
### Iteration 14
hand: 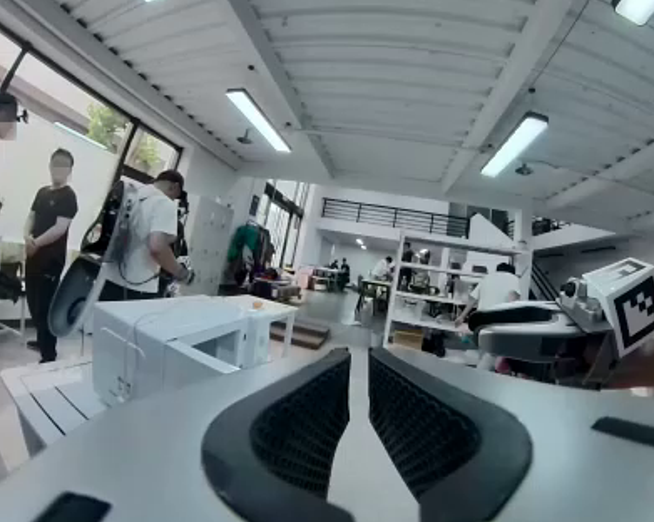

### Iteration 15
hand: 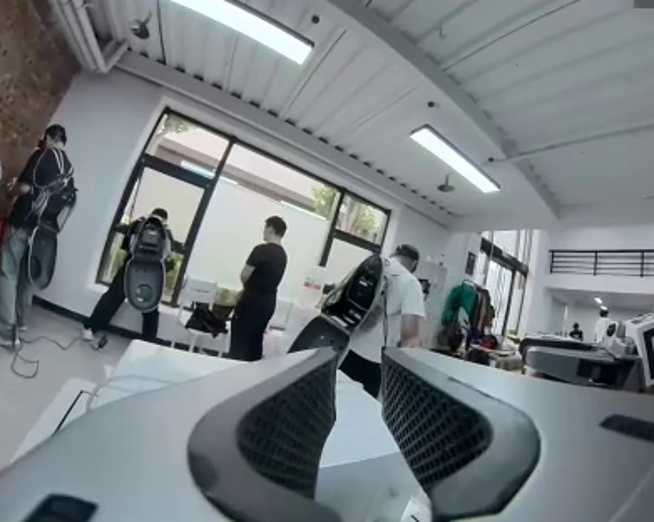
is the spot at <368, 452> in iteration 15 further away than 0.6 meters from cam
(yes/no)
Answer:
no
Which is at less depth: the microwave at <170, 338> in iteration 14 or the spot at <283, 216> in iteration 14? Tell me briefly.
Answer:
The microwave at <170, 338> in iteration 14.
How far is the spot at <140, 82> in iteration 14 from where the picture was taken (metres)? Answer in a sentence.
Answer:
I'd estimate 2.27 meters.
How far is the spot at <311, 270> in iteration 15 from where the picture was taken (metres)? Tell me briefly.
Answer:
3.03 meters.
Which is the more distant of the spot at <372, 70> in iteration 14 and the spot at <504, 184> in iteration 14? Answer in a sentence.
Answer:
The spot at <504, 184> in iteration 14 is further away.
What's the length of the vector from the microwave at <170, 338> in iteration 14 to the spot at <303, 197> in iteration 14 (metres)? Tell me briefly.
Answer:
4.92 meters or so.
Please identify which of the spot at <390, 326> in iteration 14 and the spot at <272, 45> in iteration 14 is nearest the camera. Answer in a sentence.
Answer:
The spot at <272, 45> in iteration 14 is in front.
